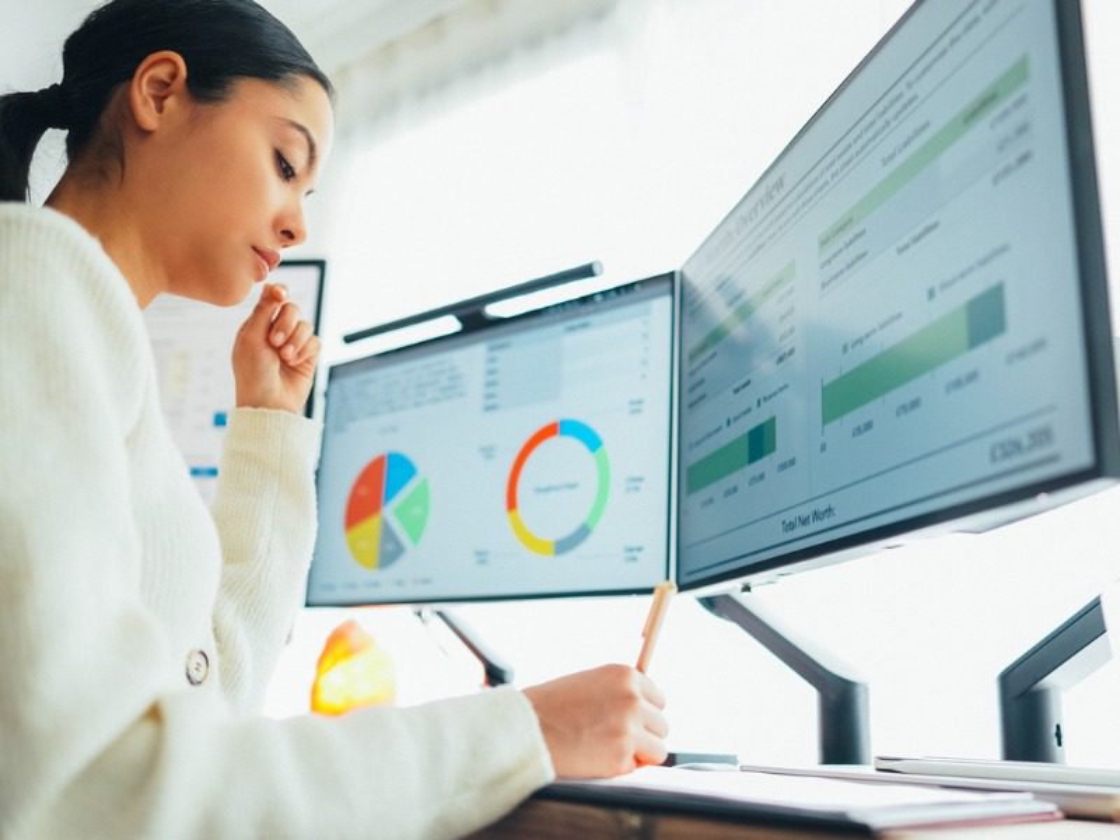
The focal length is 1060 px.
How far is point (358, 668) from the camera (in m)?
1.495
